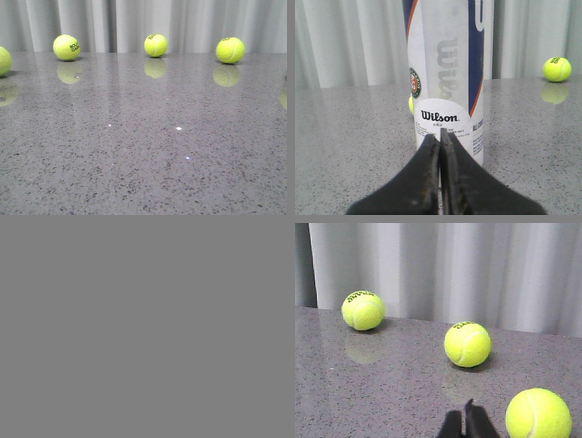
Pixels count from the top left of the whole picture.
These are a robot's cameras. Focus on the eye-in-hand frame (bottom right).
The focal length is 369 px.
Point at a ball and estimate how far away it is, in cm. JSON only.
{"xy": [539, 421], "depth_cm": 35.6}
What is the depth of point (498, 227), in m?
0.626
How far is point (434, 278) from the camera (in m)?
0.687
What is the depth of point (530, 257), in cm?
62.9
